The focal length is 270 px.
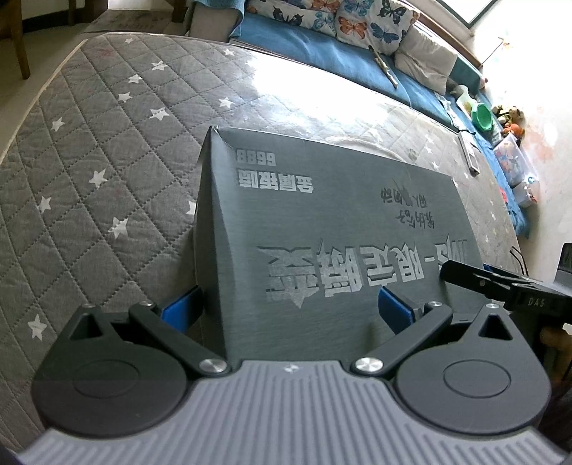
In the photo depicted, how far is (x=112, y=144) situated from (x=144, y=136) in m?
0.04

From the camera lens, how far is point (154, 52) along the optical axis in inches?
13.31

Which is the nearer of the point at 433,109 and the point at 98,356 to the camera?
the point at 98,356

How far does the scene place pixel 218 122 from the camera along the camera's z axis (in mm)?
324

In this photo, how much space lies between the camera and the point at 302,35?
1322 millimetres

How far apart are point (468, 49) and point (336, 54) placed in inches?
89.43

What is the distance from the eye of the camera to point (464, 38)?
2062mm

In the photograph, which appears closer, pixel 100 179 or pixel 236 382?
pixel 236 382

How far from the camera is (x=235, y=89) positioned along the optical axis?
36.2cm

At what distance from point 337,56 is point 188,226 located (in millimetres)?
1523

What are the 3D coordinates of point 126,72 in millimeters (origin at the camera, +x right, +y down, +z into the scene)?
(-253, -234, 300)

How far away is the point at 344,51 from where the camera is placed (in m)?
1.41

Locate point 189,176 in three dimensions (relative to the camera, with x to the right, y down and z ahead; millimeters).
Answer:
(-111, -53, 276)

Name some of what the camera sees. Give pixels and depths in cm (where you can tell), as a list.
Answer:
- remote (470,157): 66.9 cm
- grey quilted star cloth (89,161): 23.2 cm
- dark grey box lid (322,222)

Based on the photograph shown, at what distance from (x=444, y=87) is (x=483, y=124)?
1.720 feet

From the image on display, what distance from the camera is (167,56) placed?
34.4cm

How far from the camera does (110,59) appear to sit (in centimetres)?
29.8
